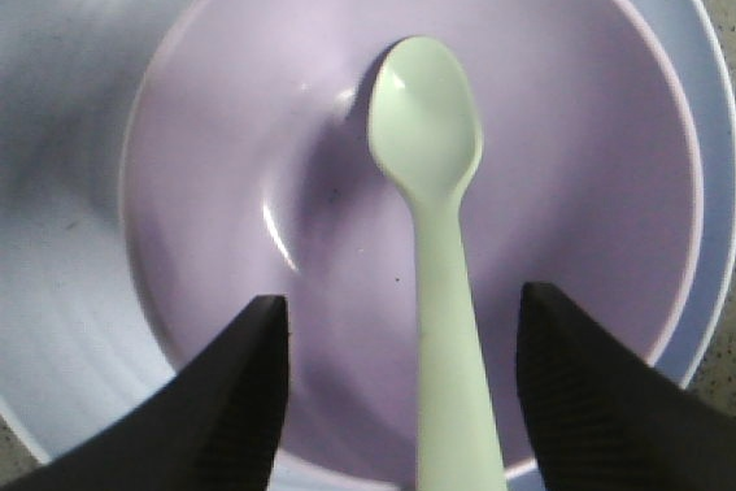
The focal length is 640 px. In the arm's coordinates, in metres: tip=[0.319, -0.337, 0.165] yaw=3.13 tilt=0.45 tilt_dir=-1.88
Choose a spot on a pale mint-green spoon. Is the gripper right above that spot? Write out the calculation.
Pale mint-green spoon: at (425, 129)
Going straight down, the gripper lands at: (363, 283)
Gap right in the picture ~ 0.017 m
Gap up in the picture ~ 0.045 m
Picture right, in the arm's axes = (cos(yaw), sin(yaw)) = (cos(3.13), sin(3.13)) = (-1.000, 0.012)
Picture up, in the arm's axes = (-sin(yaw), cos(yaw)) = (-0.012, -1.000)
Move = gap right * picture right + gap up * picture up = 0.017 * (-1.000, 0.012) + 0.045 * (-0.012, -1.000) = (-0.018, -0.045) m
Target = tip + move = (0.319, -0.337) + (-0.018, -0.045) = (0.301, -0.382) m
Distance to move = sqrt((-0.018)**2 + (-0.045)**2) = 0.048 m
Lined up (within 0.02 m)? 0.048 >= 0.02, so no
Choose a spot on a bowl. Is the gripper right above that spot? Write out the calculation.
Bowl: at (255, 194)
Going straight down, the gripper lands at: (363, 283)
Gap right in the picture ~ -0.031 m
Gap up in the picture ~ 0.026 m
Picture right, in the arm's axes = (cos(yaw), sin(yaw)) = (cos(3.13), sin(3.13)) = (-1.000, 0.012)
Picture up, in the arm's axes = (-sin(yaw), cos(yaw)) = (-0.012, -1.000)
Move = gap right * picture right + gap up * picture up = -0.031 * (-1.000, 0.012) + 0.026 * (-0.012, -1.000) = (0.031, -0.026) m
Target = tip + move = (0.319, -0.337) + (0.031, -0.026) = (0.350, -0.363) m
Distance to move = sqrt(0.031**2 + (-0.026)**2) = 0.040 m
Lined up (within 0.02 m)? 0.040 >= 0.02, so no
